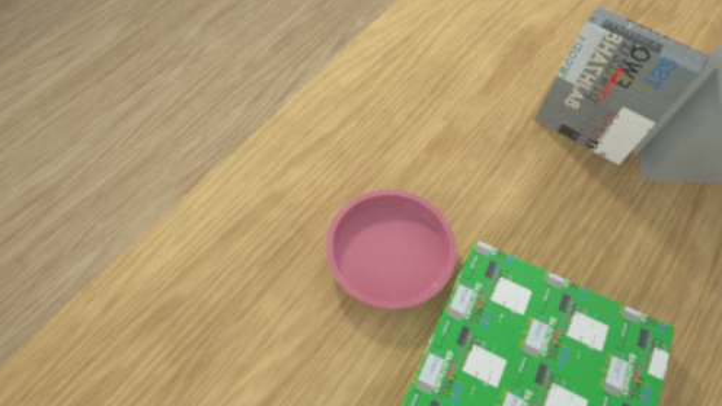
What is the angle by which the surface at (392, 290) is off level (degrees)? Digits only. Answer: 0
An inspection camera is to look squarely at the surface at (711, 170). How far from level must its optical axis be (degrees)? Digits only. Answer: 0
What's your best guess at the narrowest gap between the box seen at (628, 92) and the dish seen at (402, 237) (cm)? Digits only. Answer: 13.2
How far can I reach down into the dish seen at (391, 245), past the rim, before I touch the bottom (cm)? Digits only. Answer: 1.1
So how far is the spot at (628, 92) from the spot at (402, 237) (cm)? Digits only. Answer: 18.9
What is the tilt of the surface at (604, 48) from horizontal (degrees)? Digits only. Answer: 90
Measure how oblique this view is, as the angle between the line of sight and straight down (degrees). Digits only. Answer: 30
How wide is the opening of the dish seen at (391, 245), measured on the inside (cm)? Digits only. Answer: 8.4
